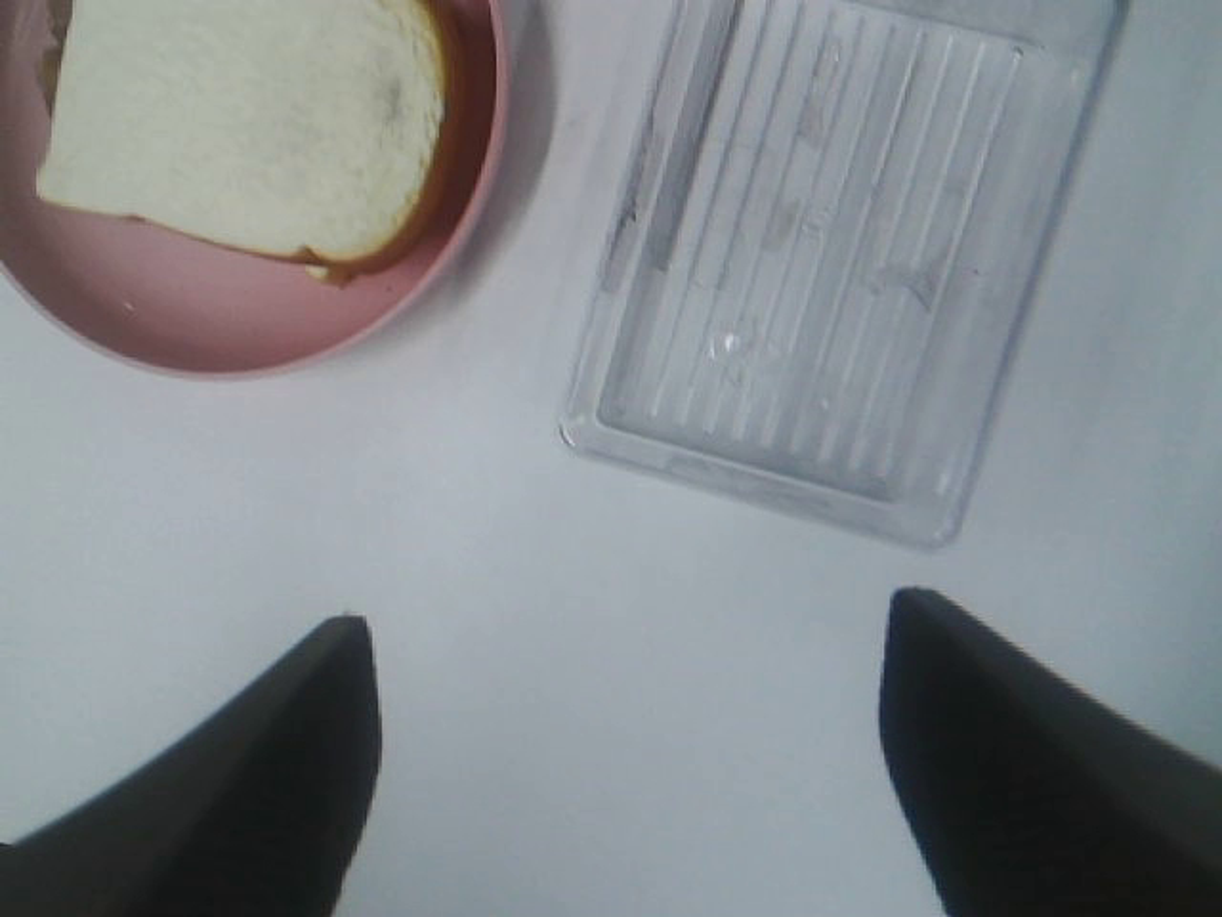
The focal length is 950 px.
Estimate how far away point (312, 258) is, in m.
0.316
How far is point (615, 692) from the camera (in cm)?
36.1
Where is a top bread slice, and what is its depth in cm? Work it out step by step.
Location: (273, 128)
Edges: (58, 86), (440, 142)
Apparent size = √((440 - 58)² + (142 - 86)²) = 386 px
True size ≈ 12.9 cm
Depth = focal length × true size / apparent size = 950 × 12.9 / 386 = 31.7 cm
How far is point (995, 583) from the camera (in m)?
0.348
